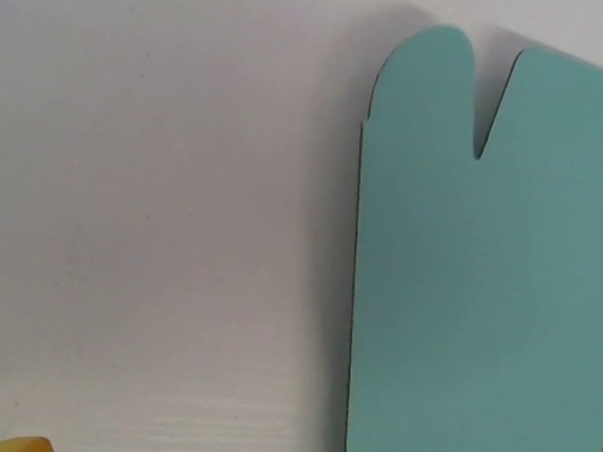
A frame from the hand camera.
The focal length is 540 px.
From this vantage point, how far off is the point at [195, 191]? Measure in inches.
5.4 inches.
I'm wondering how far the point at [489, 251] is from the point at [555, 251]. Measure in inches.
1.1 inches.
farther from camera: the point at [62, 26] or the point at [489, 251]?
The point at [489, 251].
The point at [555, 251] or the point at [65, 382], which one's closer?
The point at [65, 382].
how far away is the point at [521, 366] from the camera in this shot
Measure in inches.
6.7 inches.
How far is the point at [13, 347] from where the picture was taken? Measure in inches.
4.7 inches.
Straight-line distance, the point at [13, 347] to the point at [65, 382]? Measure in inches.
0.5 inches.
